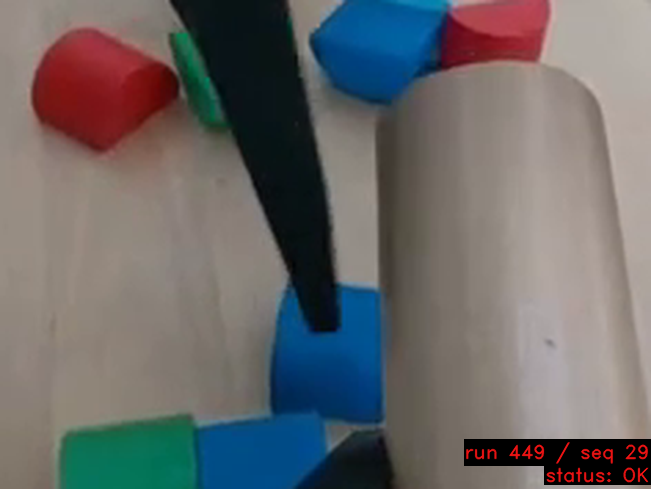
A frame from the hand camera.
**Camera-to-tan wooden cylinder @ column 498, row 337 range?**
Roughly 9.0 centimeters.

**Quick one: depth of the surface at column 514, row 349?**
Roughly 8.9 centimeters.

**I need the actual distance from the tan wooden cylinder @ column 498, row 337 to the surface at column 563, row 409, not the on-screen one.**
Roughly 1.0 centimeters.

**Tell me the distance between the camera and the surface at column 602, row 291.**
Roughly 9.4 centimeters.

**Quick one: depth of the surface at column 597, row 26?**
Roughly 35.0 centimeters.

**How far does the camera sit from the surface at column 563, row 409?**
Roughly 8.5 centimeters.

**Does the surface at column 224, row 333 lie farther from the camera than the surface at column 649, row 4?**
No.

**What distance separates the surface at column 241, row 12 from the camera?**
Roughly 10.1 centimeters.

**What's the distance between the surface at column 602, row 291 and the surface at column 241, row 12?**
Roughly 5.0 centimeters.

